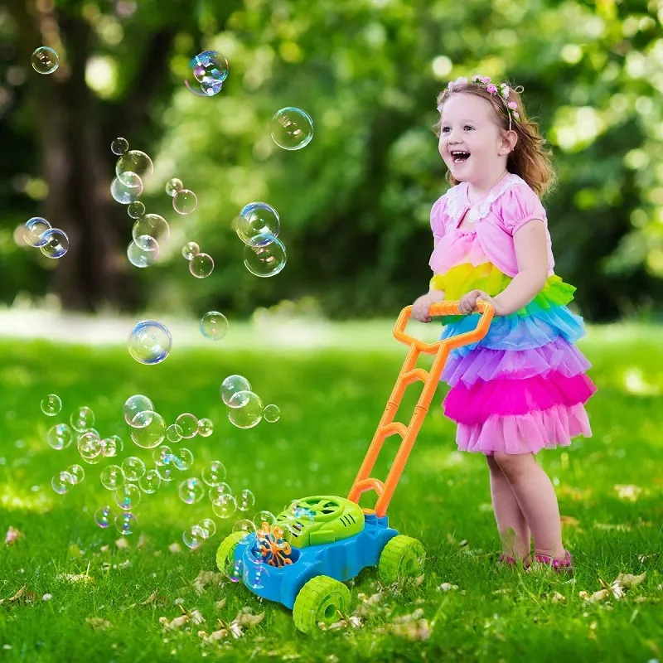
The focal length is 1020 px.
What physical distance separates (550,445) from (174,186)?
2.23m

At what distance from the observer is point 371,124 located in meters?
21.7

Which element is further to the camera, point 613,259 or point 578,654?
point 613,259

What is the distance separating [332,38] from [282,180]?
14221 mm

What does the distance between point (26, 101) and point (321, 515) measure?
2072 centimetres

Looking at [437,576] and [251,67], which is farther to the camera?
[251,67]

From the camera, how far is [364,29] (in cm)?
1141

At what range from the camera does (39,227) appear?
5.20m

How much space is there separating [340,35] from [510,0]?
3.94m

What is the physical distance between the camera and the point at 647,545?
4301 mm

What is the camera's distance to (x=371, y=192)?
23.4 m

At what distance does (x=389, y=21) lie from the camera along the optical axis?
34.3ft

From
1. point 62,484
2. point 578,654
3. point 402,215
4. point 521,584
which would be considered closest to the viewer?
point 578,654

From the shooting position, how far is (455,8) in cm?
1972

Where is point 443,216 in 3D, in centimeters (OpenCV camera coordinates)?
(47, -48, 425)

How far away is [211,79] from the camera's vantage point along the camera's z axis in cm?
489

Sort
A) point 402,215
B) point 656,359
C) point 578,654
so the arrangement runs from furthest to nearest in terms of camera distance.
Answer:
point 402,215 > point 656,359 > point 578,654

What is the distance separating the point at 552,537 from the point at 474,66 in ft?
24.6

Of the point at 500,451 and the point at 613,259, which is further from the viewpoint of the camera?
the point at 613,259

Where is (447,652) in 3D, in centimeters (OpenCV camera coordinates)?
(36, 101, 321)

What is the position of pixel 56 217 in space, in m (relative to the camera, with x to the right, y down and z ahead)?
(-3.98, -1.65, 14.73)

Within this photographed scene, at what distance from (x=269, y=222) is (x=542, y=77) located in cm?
554

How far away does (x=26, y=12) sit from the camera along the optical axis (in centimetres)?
1280
